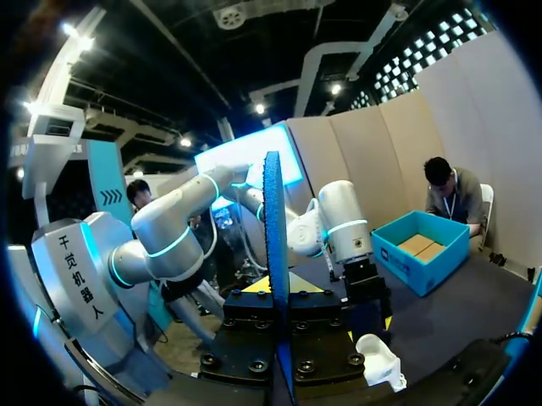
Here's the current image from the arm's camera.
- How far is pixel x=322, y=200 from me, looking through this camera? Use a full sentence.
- Looking through the camera, pixel x=322, y=200 is about 0.41 m away.
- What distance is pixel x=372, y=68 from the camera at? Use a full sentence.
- The camera's distance to pixel x=372, y=68 comes out to 3.25 m.
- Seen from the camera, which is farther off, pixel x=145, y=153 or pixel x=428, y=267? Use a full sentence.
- Between pixel x=145, y=153 and pixel x=428, y=267, the more distant from the lens is pixel x=145, y=153.
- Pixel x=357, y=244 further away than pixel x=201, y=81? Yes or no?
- no
